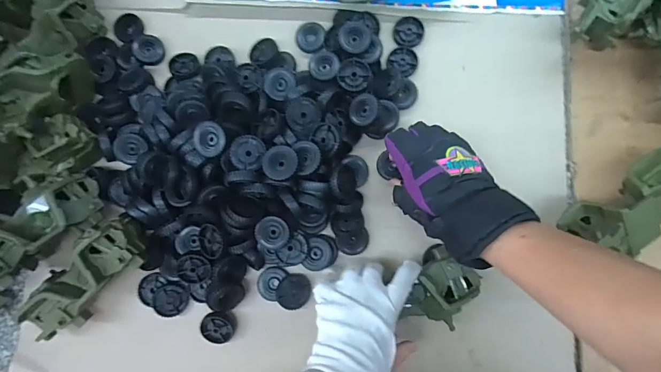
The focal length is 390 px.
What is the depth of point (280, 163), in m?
0.46
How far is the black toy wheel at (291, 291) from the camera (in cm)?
50.5
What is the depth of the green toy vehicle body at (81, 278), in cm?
48.6
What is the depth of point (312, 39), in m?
0.54
